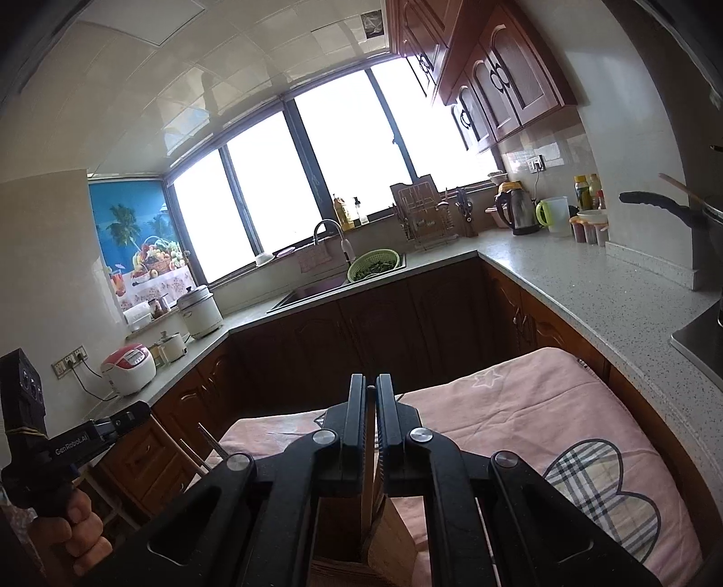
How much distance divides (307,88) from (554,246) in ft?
7.65

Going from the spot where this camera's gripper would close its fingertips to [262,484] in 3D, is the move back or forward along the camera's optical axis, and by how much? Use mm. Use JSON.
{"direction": "back", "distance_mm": 70}

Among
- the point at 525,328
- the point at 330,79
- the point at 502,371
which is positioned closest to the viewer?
the point at 502,371

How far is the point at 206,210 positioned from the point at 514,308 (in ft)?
8.47

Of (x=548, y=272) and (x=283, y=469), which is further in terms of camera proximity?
(x=548, y=272)

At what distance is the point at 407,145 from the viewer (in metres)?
2.04

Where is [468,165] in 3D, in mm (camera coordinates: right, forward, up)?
(870, 2035, 1237)

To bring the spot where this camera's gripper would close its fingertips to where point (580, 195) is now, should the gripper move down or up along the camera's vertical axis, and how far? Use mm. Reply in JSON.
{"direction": "up", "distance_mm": 477}

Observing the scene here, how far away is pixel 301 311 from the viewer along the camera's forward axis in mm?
1414

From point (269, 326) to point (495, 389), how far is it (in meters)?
1.28

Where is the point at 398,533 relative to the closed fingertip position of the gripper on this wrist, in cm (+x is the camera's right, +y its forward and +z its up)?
(2.6, 5.3, -15.7)

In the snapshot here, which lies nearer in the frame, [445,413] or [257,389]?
[445,413]

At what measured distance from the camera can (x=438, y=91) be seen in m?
1.40

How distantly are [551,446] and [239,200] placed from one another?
8.542 ft

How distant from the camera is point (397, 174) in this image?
2.15 meters

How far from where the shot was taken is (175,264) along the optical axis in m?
1.94

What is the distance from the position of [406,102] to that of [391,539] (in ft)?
8.70

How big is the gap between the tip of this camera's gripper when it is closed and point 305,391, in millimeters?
1576

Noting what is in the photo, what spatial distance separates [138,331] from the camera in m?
1.30

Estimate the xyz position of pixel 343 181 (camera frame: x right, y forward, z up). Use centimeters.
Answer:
(-20.0, 217.1, 108.5)

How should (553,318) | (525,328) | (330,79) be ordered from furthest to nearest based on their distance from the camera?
(330,79)
(525,328)
(553,318)

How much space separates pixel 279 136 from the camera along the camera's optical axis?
2.00 metres

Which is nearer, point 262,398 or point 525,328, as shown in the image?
point 525,328

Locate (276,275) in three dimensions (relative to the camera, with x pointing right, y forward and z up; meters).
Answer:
(-0.705, 2.082, 0.270)

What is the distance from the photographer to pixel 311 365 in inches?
59.94

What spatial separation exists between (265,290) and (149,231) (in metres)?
1.16

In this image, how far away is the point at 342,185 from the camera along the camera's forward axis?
2181 mm
